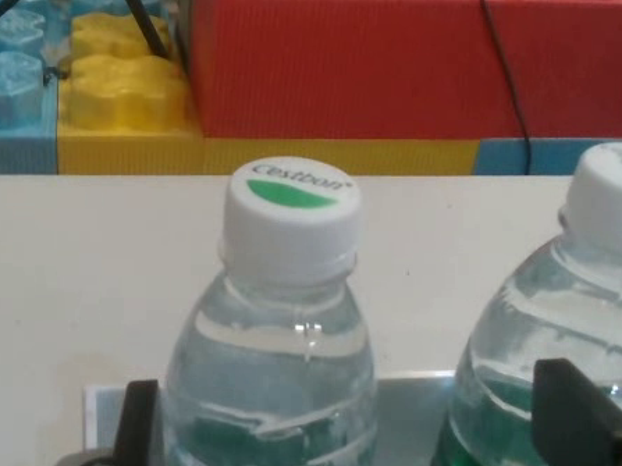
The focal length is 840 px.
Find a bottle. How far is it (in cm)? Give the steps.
Location: (269, 395)
Endpoints: (174, 352), (368, 346)
Apparent size = √((368 - 174)² + (352 - 346)²) = 194 px
Physical size ≈ 5.0 cm
Depth = focal length × physical size / apparent size = 840 × 5.0 / 194 = 21.6 cm
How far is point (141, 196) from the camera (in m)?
0.56
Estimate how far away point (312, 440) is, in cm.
20.8
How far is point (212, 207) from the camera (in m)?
0.56
